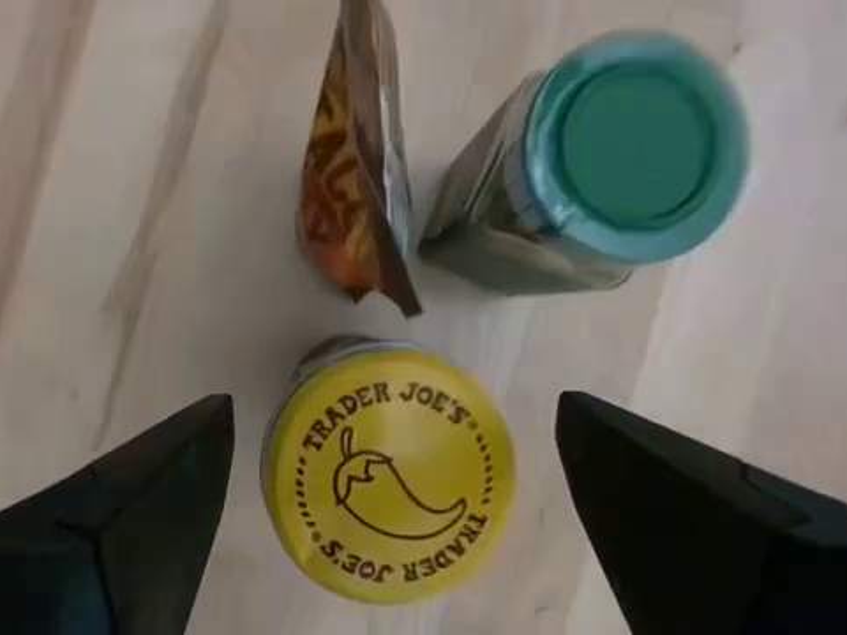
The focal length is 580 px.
[INFO] the yellow lid located at <390, 450> width, estimated (millimetres): 47
